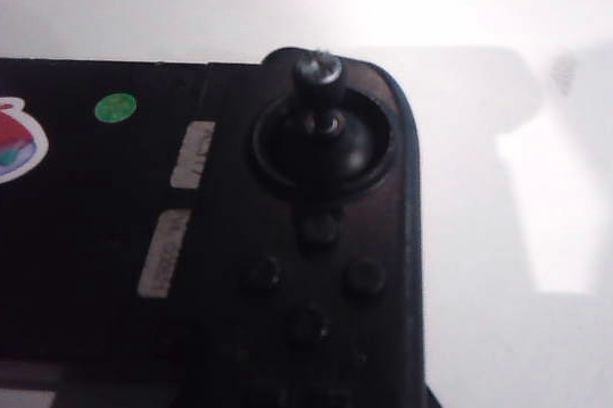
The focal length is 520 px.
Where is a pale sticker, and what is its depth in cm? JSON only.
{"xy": [156, 280], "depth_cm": 10.0}
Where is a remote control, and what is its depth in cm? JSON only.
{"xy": [204, 225], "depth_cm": 9.7}
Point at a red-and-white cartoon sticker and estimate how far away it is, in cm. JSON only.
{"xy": [16, 142], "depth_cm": 12.1}
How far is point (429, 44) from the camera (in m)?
0.17
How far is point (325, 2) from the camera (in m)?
0.19
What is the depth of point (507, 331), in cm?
12.4
